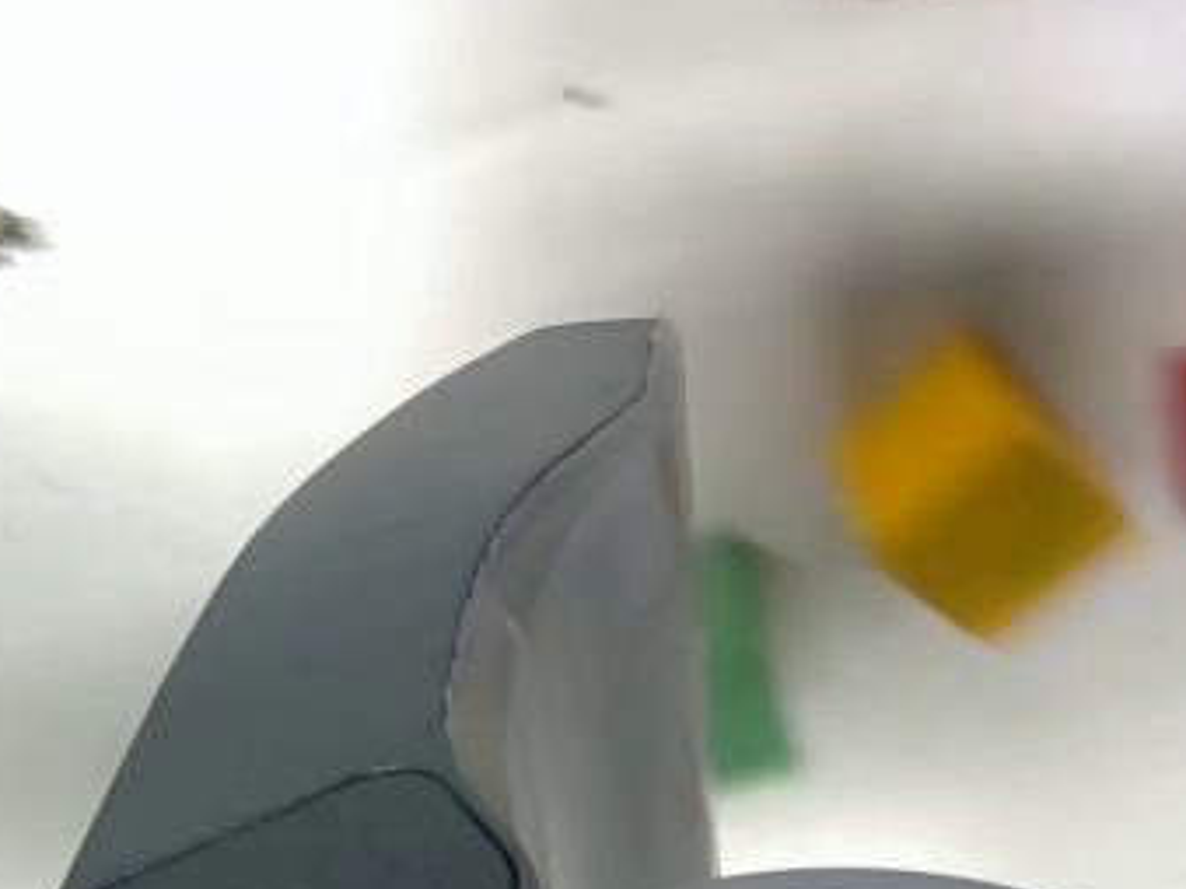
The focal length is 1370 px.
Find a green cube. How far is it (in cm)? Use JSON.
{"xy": [750, 656], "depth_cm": 30.5}
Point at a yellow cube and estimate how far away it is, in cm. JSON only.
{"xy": [977, 488], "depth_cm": 26.5}
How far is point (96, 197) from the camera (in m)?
0.257
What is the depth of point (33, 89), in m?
0.244
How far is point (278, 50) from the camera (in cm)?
24.5
